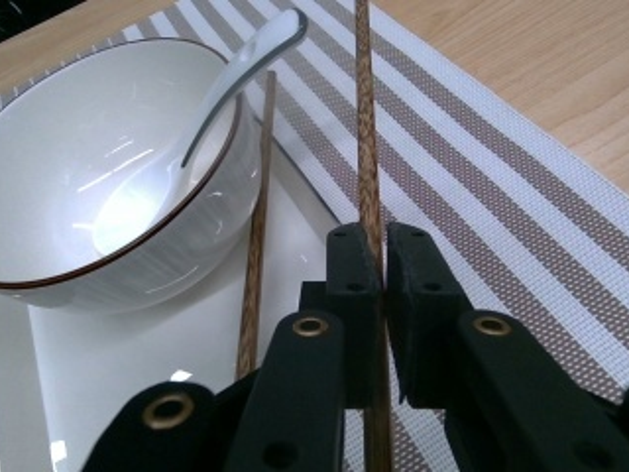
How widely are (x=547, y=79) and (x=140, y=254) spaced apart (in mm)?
207

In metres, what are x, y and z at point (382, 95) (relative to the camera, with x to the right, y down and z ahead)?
(0.037, -0.077, 0.232)

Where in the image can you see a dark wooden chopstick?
(366, 126)

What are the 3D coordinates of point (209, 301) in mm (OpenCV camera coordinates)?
(-45, 29, 187)

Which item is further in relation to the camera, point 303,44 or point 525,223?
point 303,44

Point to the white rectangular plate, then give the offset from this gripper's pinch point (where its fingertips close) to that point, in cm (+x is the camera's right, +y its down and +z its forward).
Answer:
[160,362], offset (-7.8, 4.5, 6.5)

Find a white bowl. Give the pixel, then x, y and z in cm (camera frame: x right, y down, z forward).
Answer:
(160, 266), at (-4.8, 1.0, 13.5)

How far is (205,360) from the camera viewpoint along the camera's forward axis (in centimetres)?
17.4

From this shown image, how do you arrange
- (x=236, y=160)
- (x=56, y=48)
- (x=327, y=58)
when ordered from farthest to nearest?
(x=56, y=48) > (x=327, y=58) > (x=236, y=160)

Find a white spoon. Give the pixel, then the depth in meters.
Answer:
(230,79), 0.144 meters

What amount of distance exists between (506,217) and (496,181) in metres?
0.02

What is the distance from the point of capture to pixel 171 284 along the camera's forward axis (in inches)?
5.78

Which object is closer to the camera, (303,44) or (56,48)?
(303,44)

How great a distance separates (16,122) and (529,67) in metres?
0.24

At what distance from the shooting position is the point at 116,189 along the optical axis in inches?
7.81

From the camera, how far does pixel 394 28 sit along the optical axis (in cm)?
25.8

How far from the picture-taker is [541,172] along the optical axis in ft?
0.61

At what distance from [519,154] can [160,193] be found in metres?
0.16

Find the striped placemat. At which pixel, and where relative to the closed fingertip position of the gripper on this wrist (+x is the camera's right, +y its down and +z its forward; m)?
(523, 215), offset (0.074, -0.016, 0.063)

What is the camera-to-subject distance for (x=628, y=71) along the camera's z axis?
7.93 inches

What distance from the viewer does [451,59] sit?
9.20 inches

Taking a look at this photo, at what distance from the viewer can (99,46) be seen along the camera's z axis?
32.7 cm
